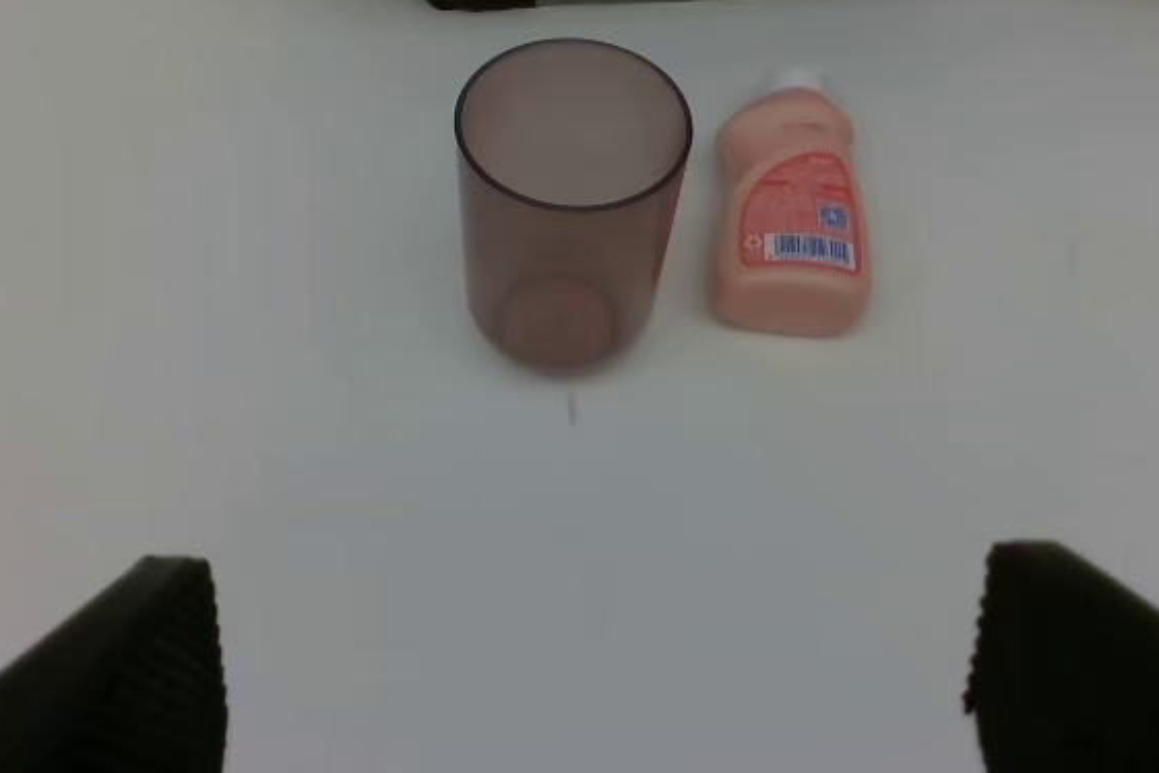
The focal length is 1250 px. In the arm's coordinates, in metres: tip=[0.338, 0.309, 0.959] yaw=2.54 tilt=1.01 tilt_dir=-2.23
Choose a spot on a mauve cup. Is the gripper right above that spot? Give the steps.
Mauve cup: pixel (573, 131)
Spot straight below the gripper: below the picture
Error right in the picture ≈ 0.017 m
Error up in the picture ≈ 0.205 m
Picture right, in the arm's axes = (cos(yaw), sin(yaw)) = (cos(2.54), sin(2.54)) = (-0.824, 0.566)
Picture up, in the arm's axes = (-sin(yaw), cos(yaw)) = (-0.566, -0.824)
Move = error right × picture right + error up × picture up = 0.017 × (-0.824, 0.566) + 0.205 × (-0.566, -0.824) = (-0.130, -0.159) m
Target = tip + move = (0.338, 0.309) + (-0.130, -0.159) = (0.208, 0.150) m
Distance to move = √((-0.130)² + (-0.159)²) = 0.205 m
Lined up (within 0.02 m)? 0.205 ≥ 0.02, so no
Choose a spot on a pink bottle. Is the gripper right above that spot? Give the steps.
Pink bottle: pixel (792, 267)
Spot straight below the gripper: below the picture
Error right in the picture ≈ 0.094 m
Error up in the picture ≈ 0.194 m
Picture right, in the arm's axes = (cos(yaw), sin(yaw)) = (cos(2.54), sin(2.54)) = (-0.824, 0.566)
Picture up, in the arm's axes = (-sin(yaw), cos(yaw)) = (-0.566, -0.824)
Move = error right × picture right + error up × picture up = 0.094 × (-0.824, 0.566) + 0.194 × (-0.566, -0.824) = (-0.187, -0.107) m
Target = tip + move = (0.338, 0.309) + (-0.187, -0.107) = (0.151, 0.202) m
Distance to move = √((-0.187)² + (-0.107)²) = 0.215 m
Lined up (within 0.02 m)? 0.215 ≥ 0.02, so no
